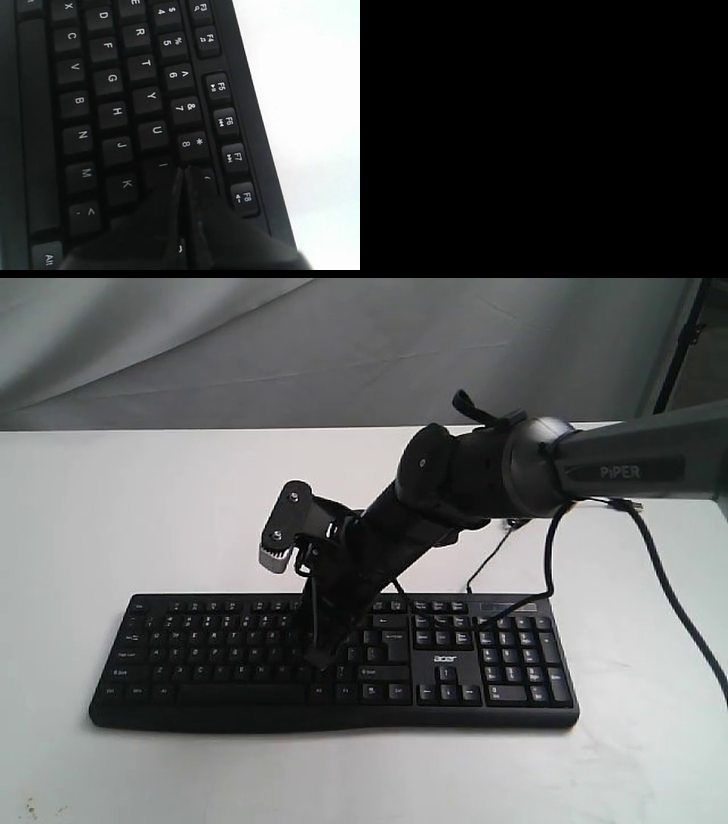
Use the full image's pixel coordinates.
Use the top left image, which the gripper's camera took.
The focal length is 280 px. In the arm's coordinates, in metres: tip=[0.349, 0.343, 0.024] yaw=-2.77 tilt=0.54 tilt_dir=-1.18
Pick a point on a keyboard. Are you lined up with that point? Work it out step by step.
Keyboard: at (113, 84)
Where the gripper would land: (182, 198)
Error right in the image ≈ -0.037 m
Error up in the image ≈ 0.059 m
Image right, in the arm's axes = (cos(yaw), sin(yaw)) = (cos(-2.77), sin(-2.77)) = (-0.932, -0.363)
Image up, in the arm's axes = (-sin(yaw), cos(yaw)) = (0.363, -0.932)
Move = error right × image right + error up × image up = -0.037 × (-0.932, -0.363) + 0.059 × (0.363, -0.932) = (0.056, -0.042) m
New position = tip + move = (0.349, 0.343) + (0.056, -0.042) = (0.405, 0.301) m
Distance to move = √(0.056² + (-0.042)²) = 0.070 m
Lined up (within 0.02 m)? 0.070 ≥ 0.02, so no
